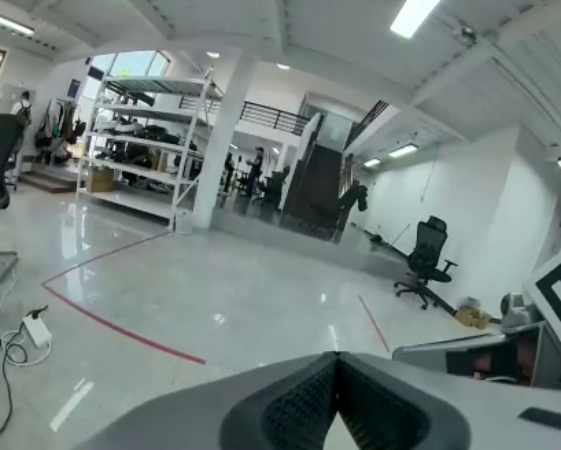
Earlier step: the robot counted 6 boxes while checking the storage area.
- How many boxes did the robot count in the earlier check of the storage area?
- 6 boxes
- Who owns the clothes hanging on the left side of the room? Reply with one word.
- Unknown
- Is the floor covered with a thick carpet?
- No, it's shiny and bare.
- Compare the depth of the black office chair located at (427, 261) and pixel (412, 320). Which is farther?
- Looks like the black office chair located at (427, 261).
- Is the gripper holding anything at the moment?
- No, the gripper doesn't appear to be holding anything.
